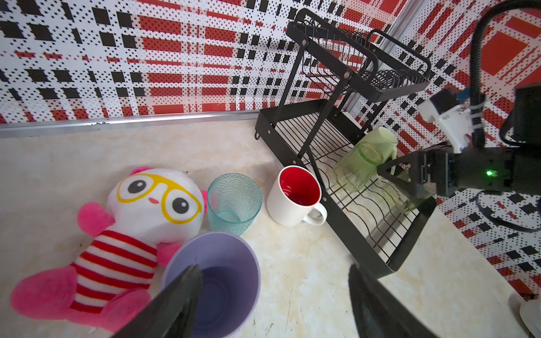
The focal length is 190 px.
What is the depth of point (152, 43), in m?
0.368
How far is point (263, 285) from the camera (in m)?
0.301
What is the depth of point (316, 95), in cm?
72.4
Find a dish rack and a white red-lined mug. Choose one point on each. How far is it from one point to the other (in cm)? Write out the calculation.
Dish rack: at (376, 222), depth ≈ 45.0 cm
White red-lined mug: at (282, 200), depth ≈ 32.5 cm
Difference in the image plane ≈ 23.9 cm
Depth difference = 45.0 − 32.5 = 12.5 cm
Total distance = √(difference in the image plane² + depth difference²) = √(23.9² + 12.5²) = 27.0 cm
